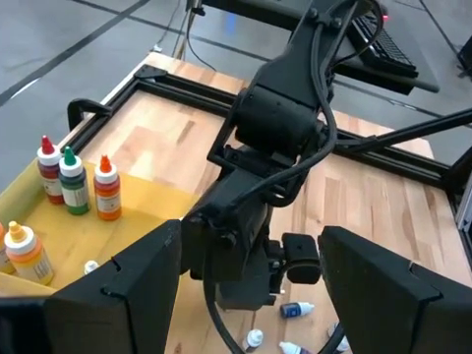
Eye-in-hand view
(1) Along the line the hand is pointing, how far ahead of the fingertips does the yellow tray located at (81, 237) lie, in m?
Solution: About 0.301 m along the axis.
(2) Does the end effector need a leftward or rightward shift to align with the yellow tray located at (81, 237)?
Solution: For the yellow tray located at (81, 237), it's left.
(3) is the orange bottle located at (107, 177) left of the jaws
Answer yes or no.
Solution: yes
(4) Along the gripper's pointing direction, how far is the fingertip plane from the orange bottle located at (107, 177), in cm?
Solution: Around 29.7 cm forward.
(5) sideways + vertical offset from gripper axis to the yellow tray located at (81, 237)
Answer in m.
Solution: It's 0.217 m left and 0.177 m down.
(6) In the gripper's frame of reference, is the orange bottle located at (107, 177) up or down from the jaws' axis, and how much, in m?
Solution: It's 0.084 m down in the gripper's frame.
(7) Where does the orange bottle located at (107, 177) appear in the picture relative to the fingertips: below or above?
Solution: In the picture, the orange bottle located at (107, 177) is above the fingertips.
